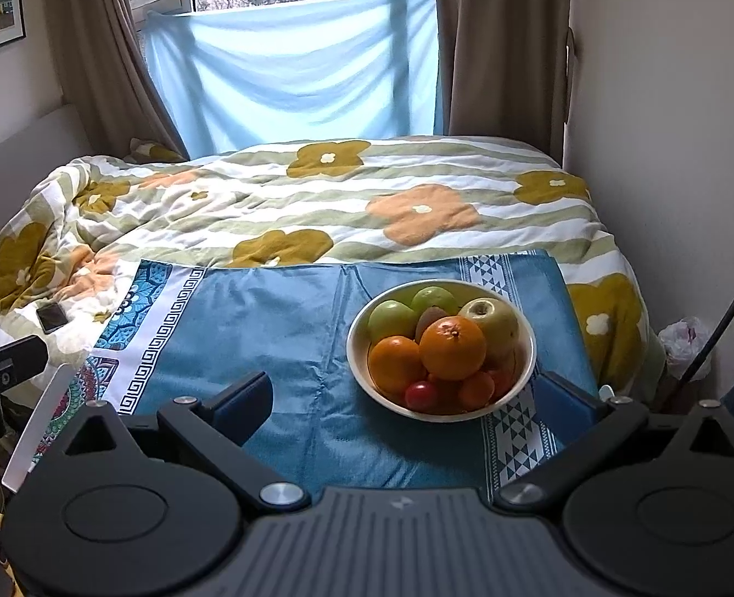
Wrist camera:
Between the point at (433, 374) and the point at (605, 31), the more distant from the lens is the point at (605, 31).
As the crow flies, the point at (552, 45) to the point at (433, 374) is 148.0 centimetres.
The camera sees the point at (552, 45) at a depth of 122.9 centimetres.
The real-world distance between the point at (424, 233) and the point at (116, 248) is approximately 93.9 centimetres.
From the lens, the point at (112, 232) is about 113.7 centimetres away.
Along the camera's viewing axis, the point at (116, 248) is 110.6 centimetres out.
